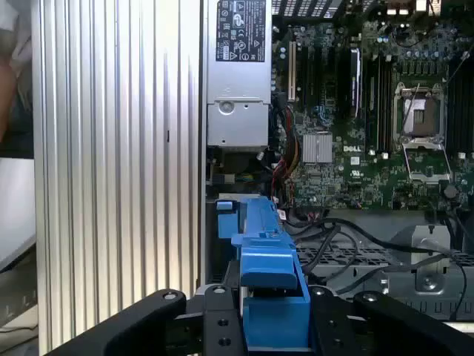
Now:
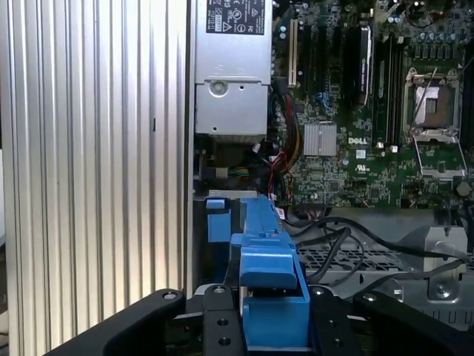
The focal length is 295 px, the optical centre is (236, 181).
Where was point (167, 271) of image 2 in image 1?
[180, 267]
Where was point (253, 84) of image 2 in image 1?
[256, 103]
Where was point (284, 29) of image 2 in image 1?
[283, 50]
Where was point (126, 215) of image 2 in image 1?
[143, 218]
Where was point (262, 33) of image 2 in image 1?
[263, 61]
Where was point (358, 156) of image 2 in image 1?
[352, 163]
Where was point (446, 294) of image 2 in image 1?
[432, 286]
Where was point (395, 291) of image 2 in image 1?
[382, 281]
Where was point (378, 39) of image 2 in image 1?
[368, 58]
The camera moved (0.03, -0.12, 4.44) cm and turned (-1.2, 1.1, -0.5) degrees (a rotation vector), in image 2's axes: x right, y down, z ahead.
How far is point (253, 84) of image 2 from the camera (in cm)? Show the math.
In image 1: (256, 103)
Lens distortion: small
With the camera's turn undone = (256, 103) rotated by (1.2, -1.1, 0.5) degrees = (251, 97)
Shift in y = 97 - 84 = 13 px
Pixels from centre = 97 - 181 = -84 px
Depth = (focal length · move down - pixels from centre · move ahead) / shift = (295 · (-0.12) - (-84) · 4.44) / 13 = (-35.4 - (-372.96)) / 13 = 337.56 / 13 = 26.0 cm
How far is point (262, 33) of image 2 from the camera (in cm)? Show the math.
In image 1: (263, 61)
Lens distortion: small
With the camera's turn undone = (263, 61) rotated by (1.2, -1.1, 0.5) degrees = (259, 54)
Shift in y = 54 - 33 = 21 px
Pixels from centre = 54 - 181 = -127 px
Depth = (focal length · move down - pixels from centre · move ahead) / shift = (295 · (-0.12) - (-127) · 4.44) / 21 = (-35.4 - (-563.88)) / 21 = 528.48 / 21 = 25.2 cm
